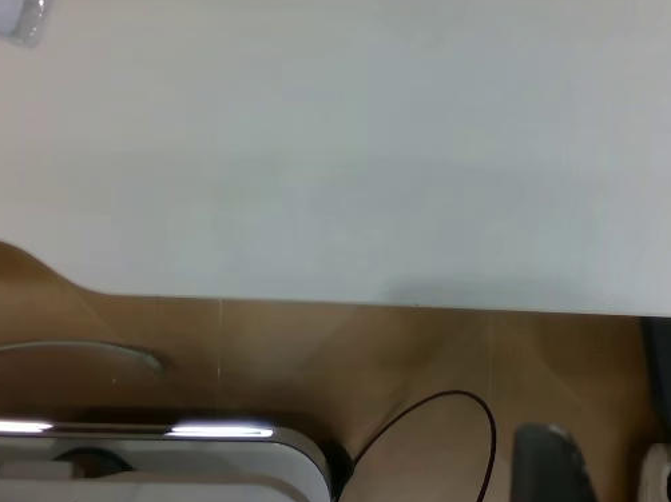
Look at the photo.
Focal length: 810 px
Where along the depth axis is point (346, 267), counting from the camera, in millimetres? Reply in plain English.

The camera is separated from point (346, 267) by 402 mm.

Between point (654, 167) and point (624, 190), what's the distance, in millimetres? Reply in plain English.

Point (654, 167) and point (624, 190) are 18 mm apart.

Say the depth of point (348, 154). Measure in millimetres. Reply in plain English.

By my estimate, point (348, 154) is 401 mm from the camera.

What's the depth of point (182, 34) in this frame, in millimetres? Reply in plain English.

The scene depth at point (182, 34) is 400 mm.

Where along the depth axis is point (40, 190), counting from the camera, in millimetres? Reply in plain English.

The distance between the camera and point (40, 190) comes out to 399 mm.

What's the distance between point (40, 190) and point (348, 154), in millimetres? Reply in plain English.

Measured point to point, point (40, 190) and point (348, 154) are 149 mm apart.

